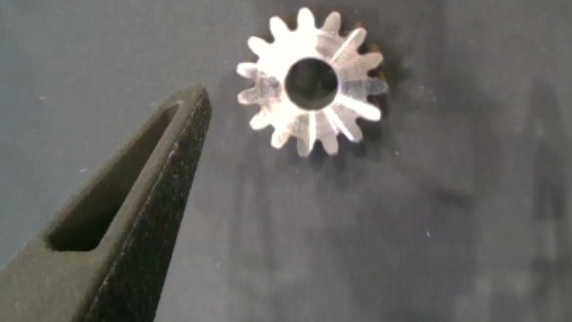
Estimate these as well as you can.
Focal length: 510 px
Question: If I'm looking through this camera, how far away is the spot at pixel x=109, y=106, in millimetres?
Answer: 183 millimetres

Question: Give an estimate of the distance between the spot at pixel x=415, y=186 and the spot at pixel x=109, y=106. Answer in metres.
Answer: 0.110 metres

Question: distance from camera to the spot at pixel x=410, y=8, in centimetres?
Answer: 15.9 centimetres

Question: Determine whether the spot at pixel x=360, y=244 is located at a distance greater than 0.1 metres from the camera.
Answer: yes

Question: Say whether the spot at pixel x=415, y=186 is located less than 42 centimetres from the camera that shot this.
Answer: yes

